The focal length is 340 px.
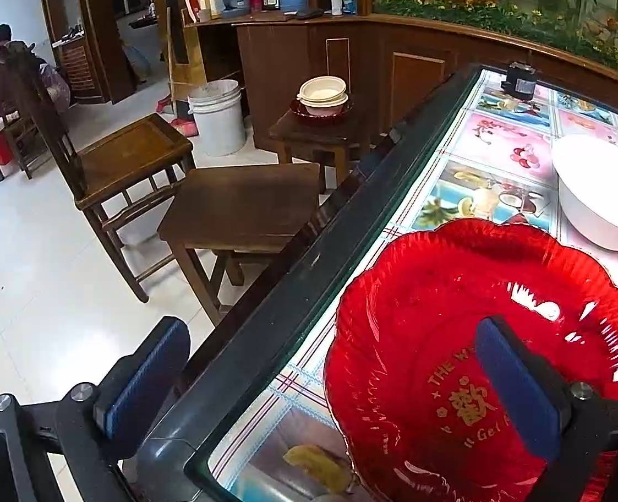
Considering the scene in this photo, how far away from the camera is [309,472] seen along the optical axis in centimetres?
15.2

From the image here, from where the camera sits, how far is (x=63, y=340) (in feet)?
3.452

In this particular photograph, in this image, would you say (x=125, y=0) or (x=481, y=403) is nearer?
(x=481, y=403)

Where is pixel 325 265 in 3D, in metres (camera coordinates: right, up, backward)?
(0.012, -0.010, -0.253)

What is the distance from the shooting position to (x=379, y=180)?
1.051ft

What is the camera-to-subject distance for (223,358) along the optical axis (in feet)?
0.674

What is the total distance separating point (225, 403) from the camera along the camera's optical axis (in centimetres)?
18.3

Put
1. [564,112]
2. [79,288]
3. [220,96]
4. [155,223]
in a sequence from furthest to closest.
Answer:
[220,96], [155,223], [79,288], [564,112]

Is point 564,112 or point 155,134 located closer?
point 564,112

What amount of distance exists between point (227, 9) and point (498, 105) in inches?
59.52

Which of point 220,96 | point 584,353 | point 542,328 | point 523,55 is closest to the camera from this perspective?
point 584,353

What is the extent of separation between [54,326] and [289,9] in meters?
1.742

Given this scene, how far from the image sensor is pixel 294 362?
20.1cm

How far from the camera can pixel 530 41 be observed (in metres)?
0.887

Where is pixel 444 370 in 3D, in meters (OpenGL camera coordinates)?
(0.080, -0.074, -0.184)

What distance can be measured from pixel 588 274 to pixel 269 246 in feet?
1.876

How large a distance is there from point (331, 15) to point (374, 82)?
360 mm

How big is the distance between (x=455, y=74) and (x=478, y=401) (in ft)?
1.910

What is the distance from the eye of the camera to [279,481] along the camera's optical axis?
0.488 ft

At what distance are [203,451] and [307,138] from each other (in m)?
0.904

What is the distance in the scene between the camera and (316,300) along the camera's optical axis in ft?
0.762

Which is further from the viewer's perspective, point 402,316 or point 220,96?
point 220,96

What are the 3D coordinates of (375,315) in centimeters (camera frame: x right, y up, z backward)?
(4.2, -4.2, -21.4)
